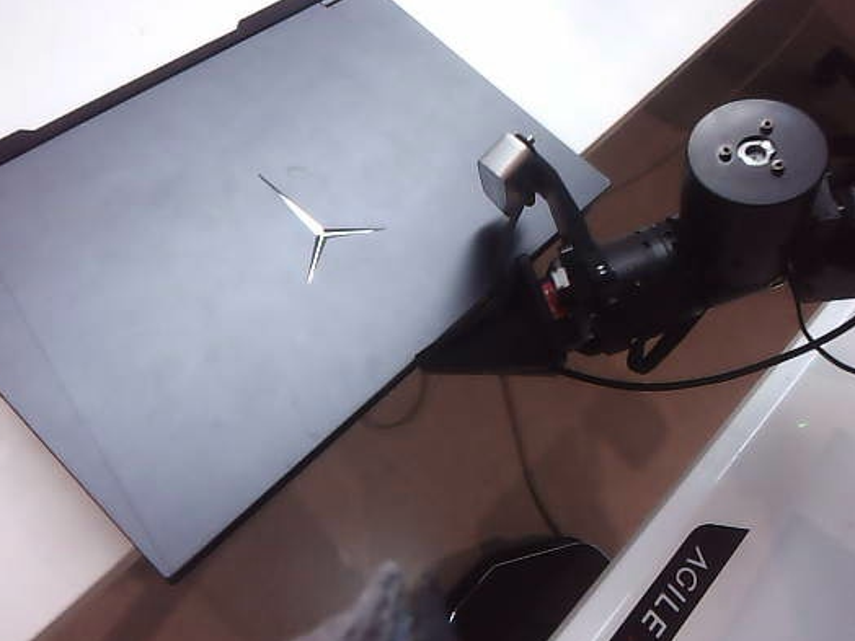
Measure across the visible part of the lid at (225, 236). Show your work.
Actual size ~ 37.1 cm
Edges: (23, 418), (440, 44)
Size in pixels = sqrt((440 - 23)**2 + (418 - 44)**2) = 560 px
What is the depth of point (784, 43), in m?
1.871
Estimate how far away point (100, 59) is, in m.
0.495
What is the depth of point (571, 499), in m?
1.240
